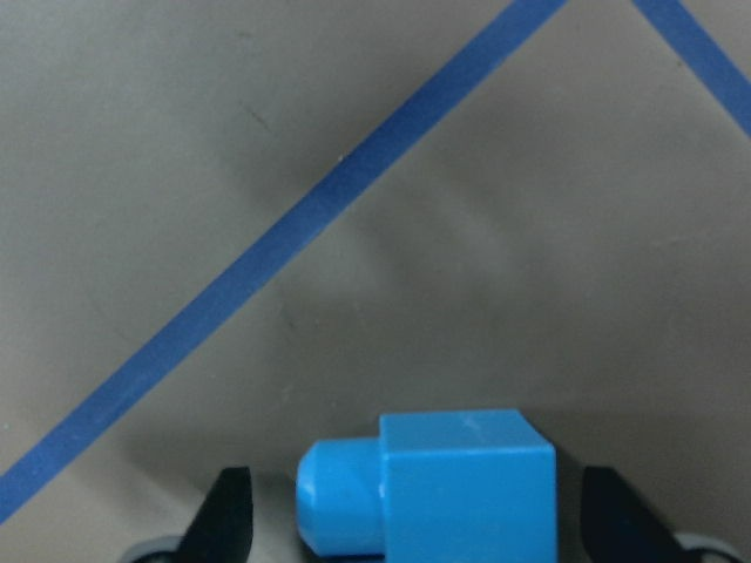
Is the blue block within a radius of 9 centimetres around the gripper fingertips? Yes
